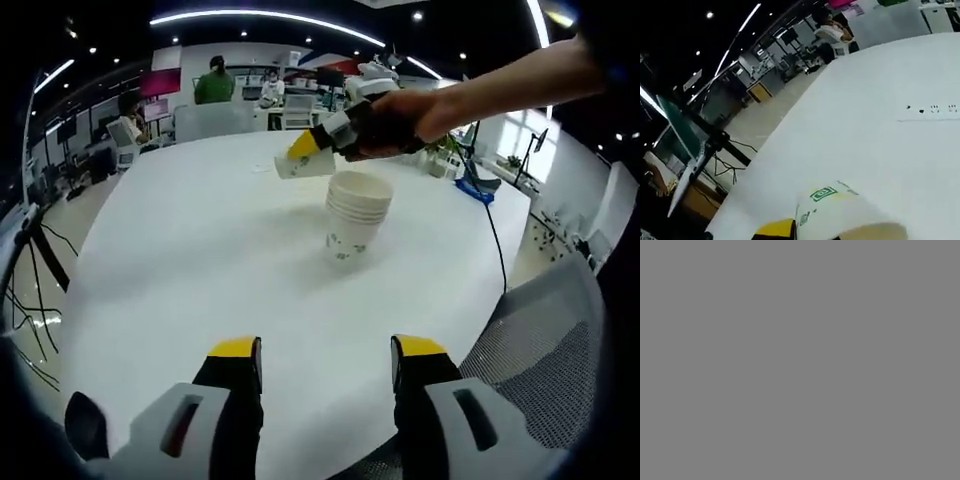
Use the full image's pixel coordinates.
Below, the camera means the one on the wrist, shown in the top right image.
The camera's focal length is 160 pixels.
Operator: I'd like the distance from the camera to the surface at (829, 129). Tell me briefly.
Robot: 39.9 centimeters from the camera.
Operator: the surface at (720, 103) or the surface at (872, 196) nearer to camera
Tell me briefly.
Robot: The surface at (872, 196), it seems.
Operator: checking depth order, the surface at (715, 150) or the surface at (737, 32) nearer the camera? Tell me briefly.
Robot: The surface at (715, 150) is nearer.
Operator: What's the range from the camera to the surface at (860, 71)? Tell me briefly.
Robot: Depth: 57.0 centimeters.
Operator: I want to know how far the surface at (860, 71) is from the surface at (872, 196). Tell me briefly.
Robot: Roughly 50.4 centimeters.
